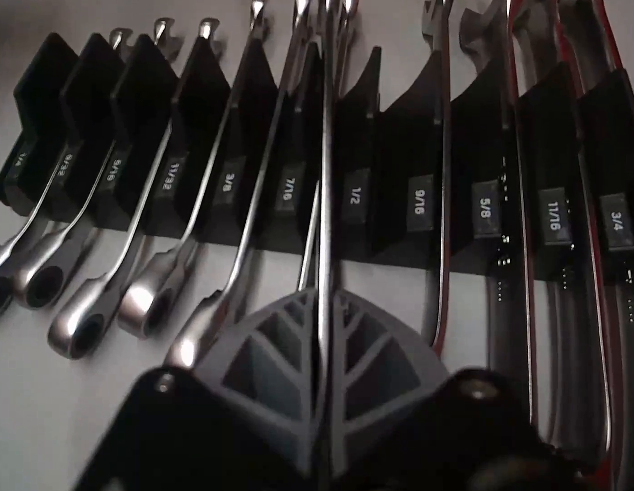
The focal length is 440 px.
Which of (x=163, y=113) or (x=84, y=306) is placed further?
(x=163, y=113)

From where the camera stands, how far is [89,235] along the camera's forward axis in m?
0.14

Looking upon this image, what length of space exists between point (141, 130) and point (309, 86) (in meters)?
0.06

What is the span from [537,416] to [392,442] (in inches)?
2.79

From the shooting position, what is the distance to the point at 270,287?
5.48 inches

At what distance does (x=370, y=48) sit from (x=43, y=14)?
171mm

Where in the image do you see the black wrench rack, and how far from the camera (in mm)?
[411,133], 129 mm

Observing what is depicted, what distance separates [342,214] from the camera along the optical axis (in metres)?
0.12

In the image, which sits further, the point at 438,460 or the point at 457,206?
the point at 457,206

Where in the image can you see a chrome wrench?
(328, 139)

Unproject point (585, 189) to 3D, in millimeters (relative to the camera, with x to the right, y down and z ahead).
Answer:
(73, -14, 114)

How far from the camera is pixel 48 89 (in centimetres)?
13.4

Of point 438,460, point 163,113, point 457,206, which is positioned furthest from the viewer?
point 163,113

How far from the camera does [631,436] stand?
103 millimetres

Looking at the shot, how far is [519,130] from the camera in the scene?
124 mm

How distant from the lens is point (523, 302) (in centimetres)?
11.5

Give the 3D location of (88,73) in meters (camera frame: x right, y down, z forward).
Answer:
(-0.076, -0.055, 0.134)

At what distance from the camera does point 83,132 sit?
135 millimetres

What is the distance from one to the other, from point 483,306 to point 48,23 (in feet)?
0.77
